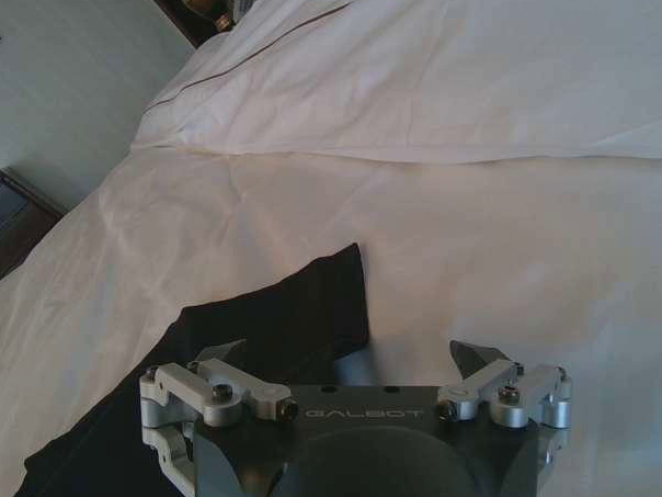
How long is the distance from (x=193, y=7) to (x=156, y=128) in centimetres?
132.7

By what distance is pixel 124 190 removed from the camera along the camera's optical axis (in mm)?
896

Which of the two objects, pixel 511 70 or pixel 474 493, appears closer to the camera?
pixel 474 493

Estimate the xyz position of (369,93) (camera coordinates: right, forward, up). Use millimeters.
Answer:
(32, 356, 128)

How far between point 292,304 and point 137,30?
3446 mm

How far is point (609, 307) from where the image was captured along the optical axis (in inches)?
7.26

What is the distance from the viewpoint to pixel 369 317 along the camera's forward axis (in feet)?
0.90

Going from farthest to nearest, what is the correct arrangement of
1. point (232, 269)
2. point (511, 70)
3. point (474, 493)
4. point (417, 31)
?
1. point (232, 269)
2. point (417, 31)
3. point (511, 70)
4. point (474, 493)

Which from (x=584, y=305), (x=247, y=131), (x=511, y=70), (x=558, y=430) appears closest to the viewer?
(x=558, y=430)

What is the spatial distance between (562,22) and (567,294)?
0.15m

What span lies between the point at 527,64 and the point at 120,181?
998 millimetres

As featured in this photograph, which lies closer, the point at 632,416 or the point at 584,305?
the point at 632,416

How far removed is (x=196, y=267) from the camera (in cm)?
46.3

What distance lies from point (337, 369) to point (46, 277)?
34.53 inches

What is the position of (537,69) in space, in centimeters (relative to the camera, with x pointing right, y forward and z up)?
(11.4, 23.6, 9.8)

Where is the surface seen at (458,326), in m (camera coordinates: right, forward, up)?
(0.068, 0.230, -0.042)

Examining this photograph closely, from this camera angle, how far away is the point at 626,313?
179 millimetres

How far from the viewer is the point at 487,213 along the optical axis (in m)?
0.26

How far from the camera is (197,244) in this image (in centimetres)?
50.7

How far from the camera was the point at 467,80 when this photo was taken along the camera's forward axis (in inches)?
10.71

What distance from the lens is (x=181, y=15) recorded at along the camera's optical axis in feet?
10.04

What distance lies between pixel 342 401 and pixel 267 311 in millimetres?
204

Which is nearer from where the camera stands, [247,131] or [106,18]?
[247,131]
